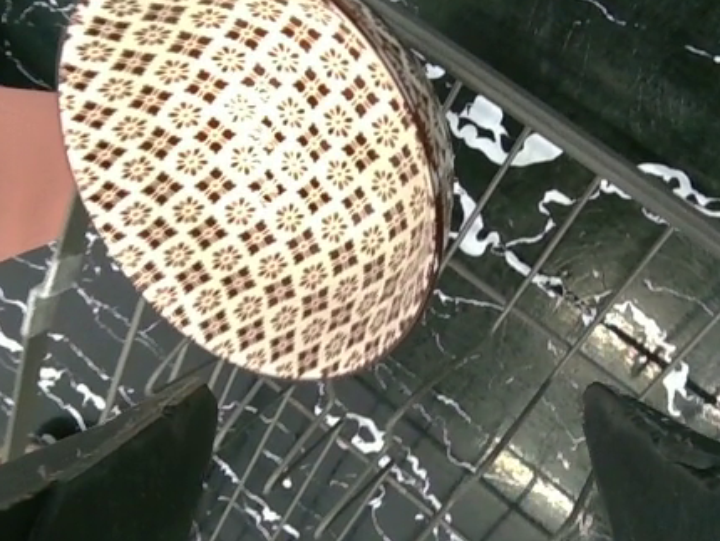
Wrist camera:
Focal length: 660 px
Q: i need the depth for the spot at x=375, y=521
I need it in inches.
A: 13.5
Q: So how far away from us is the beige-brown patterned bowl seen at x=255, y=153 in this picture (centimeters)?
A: 21.8
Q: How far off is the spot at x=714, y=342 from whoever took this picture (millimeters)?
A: 236
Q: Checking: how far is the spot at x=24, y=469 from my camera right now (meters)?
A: 0.091
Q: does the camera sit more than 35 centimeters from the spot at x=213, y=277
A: No.
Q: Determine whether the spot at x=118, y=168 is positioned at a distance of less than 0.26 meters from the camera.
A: Yes.
